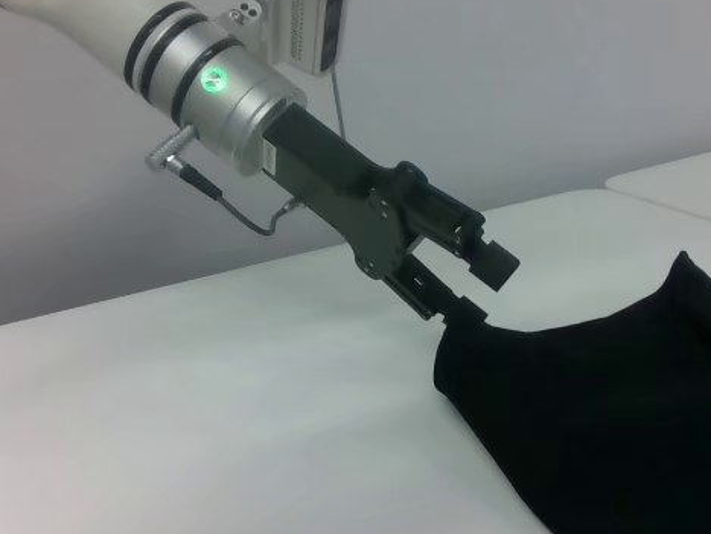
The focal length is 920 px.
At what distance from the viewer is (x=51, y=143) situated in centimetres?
75.8

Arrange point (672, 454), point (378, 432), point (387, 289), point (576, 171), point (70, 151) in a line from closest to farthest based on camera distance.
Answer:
point (672, 454) < point (378, 432) < point (387, 289) < point (70, 151) < point (576, 171)

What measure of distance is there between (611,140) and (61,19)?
1.827 feet

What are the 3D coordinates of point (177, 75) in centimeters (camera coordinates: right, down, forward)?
(-9.3, -10.1, 48.7)

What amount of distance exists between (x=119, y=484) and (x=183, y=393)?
0.096m

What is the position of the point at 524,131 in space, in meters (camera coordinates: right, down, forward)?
(0.157, -0.126, 0.858)

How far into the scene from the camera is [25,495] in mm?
458

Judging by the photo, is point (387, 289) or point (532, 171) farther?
point (532, 171)

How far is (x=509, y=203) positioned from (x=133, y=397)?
44.8cm

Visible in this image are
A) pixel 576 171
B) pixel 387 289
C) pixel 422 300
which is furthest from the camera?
pixel 576 171

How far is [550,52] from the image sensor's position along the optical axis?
0.843 metres

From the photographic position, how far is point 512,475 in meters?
0.401

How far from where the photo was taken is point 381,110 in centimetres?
81.9

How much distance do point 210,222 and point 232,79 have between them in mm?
333

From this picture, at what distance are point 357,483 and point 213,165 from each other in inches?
17.22

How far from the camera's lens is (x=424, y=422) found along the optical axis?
0.466 meters

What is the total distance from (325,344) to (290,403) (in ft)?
0.263

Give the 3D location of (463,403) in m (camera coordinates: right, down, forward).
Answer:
(0.055, 0.069, 0.464)

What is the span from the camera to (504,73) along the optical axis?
838 mm

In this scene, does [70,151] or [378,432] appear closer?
[378,432]

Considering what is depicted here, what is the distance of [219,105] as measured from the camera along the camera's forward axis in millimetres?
484

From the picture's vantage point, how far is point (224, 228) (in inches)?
31.97

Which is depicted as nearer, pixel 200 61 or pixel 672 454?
pixel 672 454
